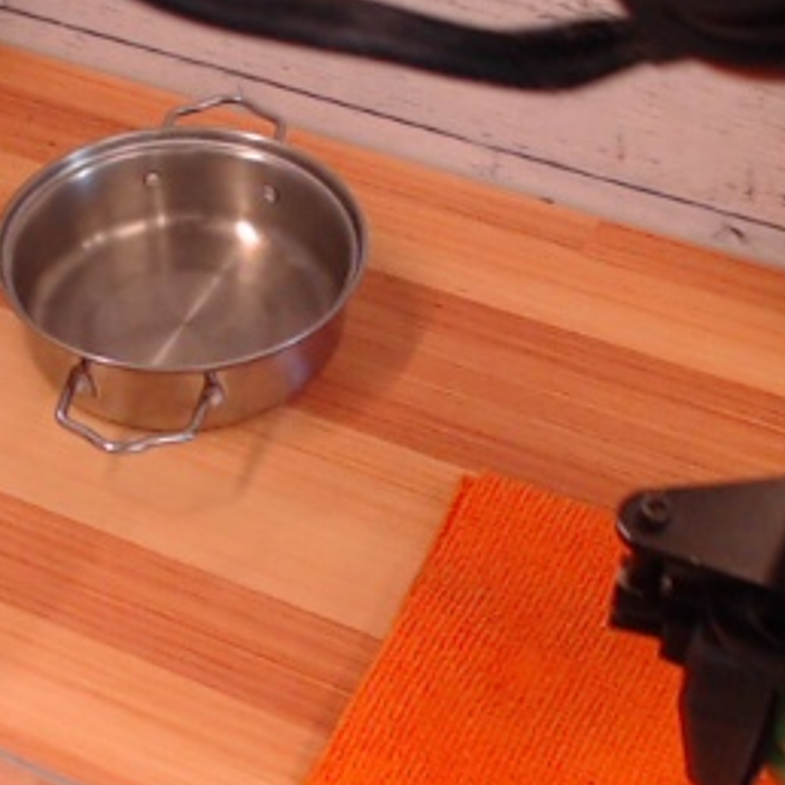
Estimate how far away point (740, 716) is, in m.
0.322
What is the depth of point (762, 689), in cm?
31.4
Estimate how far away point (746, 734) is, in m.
0.325
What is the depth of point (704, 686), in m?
0.319
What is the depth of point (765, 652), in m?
0.314
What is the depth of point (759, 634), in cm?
31.3
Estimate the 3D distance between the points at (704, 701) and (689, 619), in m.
0.015
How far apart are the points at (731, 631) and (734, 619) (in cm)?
0.2
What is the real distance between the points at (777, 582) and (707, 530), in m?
0.015
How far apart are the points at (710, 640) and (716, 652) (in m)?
0.002
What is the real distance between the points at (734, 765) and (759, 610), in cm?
3.7
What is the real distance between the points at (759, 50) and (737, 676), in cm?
16.8
